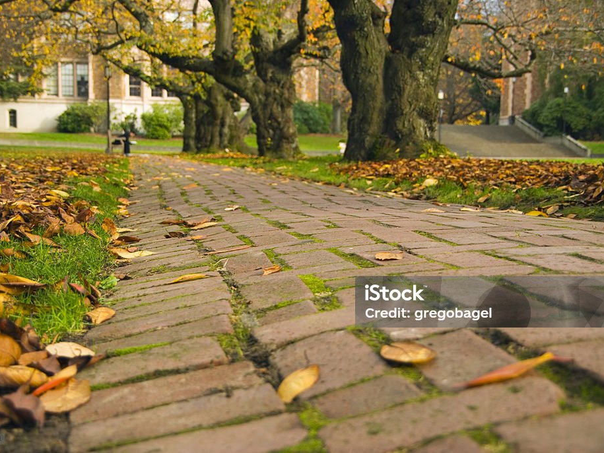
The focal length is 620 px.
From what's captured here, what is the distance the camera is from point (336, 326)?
204cm

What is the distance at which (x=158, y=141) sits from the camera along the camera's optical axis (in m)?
40.2

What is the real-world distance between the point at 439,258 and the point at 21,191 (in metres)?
4.35

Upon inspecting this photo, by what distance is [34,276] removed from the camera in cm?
280

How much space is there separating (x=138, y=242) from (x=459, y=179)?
444cm

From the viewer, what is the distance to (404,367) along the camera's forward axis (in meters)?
1.70

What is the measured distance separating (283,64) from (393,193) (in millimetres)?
10233

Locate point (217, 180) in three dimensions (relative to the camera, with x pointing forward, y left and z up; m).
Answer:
(9.26, 1.26, 0.69)

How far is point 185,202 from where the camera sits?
6.29 m

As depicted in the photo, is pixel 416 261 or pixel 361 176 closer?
pixel 416 261

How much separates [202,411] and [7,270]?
1.79 m

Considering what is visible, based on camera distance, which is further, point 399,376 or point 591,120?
point 591,120

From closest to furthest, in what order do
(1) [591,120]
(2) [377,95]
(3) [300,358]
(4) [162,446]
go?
(4) [162,446] < (3) [300,358] < (2) [377,95] < (1) [591,120]

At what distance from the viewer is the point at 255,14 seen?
16.4 meters

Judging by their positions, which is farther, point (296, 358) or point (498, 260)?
point (498, 260)

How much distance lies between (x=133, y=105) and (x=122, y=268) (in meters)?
45.9

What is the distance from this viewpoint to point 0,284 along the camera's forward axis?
2.53 meters

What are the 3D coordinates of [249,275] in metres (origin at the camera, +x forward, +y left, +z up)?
(2.91, 0.24, -0.23)

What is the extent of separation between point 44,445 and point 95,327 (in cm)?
89

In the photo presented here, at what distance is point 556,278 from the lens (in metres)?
2.32

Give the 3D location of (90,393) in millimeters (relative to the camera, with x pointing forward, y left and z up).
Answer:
(1750, 601, -472)

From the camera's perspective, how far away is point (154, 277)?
309 centimetres

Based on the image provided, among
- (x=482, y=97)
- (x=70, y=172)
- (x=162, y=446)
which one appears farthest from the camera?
(x=482, y=97)
